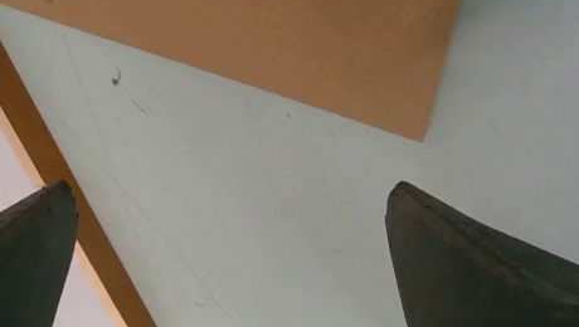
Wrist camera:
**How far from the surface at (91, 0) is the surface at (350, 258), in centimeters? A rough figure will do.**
17 cm

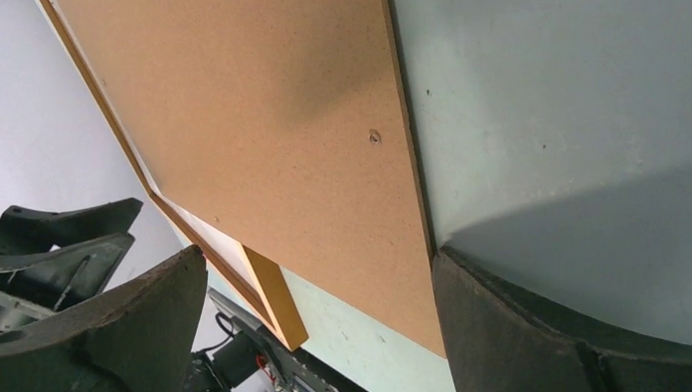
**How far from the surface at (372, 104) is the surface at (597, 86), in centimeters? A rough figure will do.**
6 cm

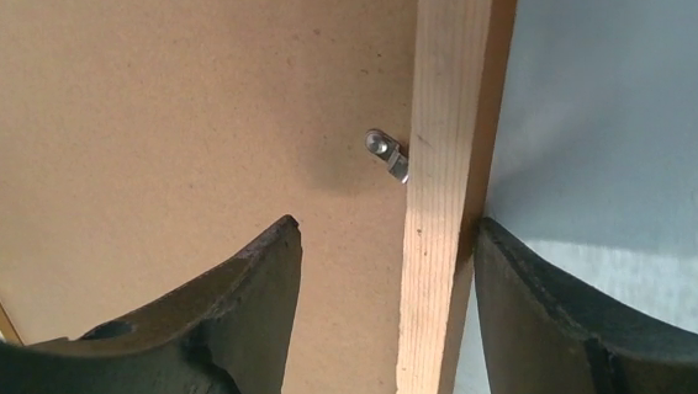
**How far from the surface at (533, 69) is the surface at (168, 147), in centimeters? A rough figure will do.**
13 cm

